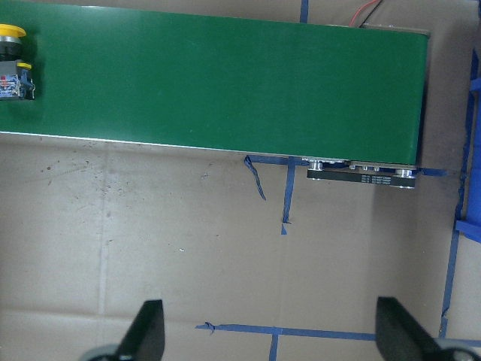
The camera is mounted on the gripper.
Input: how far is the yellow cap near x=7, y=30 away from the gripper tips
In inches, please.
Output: ~16.0 in
